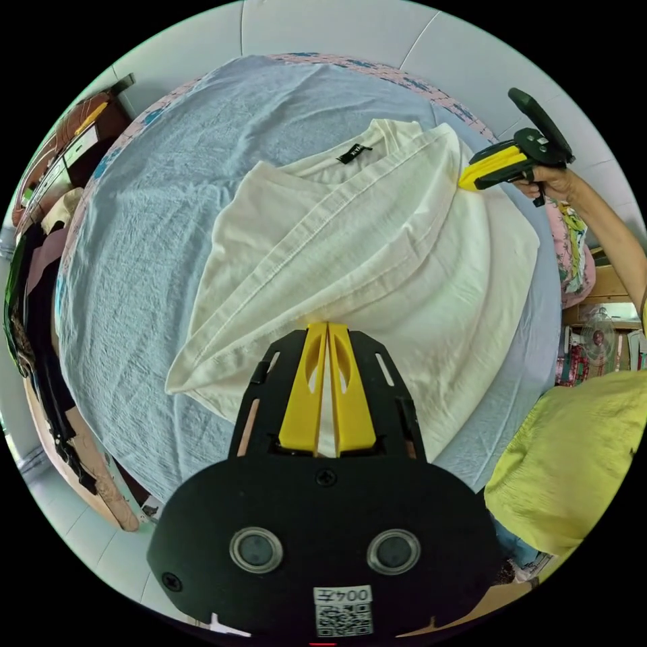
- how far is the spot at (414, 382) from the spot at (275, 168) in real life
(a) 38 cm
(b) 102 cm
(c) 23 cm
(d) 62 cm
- a
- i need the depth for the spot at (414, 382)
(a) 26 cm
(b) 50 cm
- a
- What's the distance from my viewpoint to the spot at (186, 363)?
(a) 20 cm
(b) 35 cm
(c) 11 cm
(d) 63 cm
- a
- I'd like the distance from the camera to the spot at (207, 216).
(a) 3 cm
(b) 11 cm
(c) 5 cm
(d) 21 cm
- d
